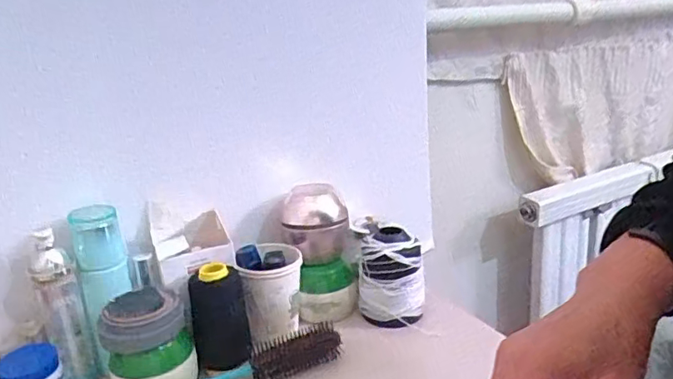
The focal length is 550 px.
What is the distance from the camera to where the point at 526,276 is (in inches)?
40.57

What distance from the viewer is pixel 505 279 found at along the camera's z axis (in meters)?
1.02

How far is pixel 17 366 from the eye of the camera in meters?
0.47

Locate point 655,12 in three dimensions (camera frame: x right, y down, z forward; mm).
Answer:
(590, -326, 1015)

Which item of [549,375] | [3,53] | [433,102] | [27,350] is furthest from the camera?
[433,102]

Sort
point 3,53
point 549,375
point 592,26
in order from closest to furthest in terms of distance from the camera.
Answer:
point 549,375 → point 3,53 → point 592,26

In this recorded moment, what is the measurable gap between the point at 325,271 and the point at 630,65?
2.495ft

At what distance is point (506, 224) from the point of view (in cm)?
100.8

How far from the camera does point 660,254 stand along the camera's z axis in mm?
339

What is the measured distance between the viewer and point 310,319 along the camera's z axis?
24.02 inches

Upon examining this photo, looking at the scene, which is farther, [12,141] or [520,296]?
[520,296]

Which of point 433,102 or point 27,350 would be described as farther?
point 433,102

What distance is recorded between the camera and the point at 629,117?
105.5 centimetres

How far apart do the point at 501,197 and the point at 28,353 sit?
0.77 metres

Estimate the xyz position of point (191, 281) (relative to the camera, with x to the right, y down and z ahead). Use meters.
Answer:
(-0.140, 0.090, 0.534)

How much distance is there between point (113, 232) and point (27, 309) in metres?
0.12

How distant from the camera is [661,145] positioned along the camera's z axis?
1.11m

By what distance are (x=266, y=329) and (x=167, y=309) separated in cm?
13.6

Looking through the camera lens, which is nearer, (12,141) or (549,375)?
(549,375)

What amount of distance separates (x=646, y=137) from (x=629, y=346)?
920mm

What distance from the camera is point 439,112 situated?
856mm

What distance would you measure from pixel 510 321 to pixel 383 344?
20.92 inches

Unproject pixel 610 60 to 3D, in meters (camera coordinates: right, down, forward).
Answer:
(0.493, -0.233, 0.991)
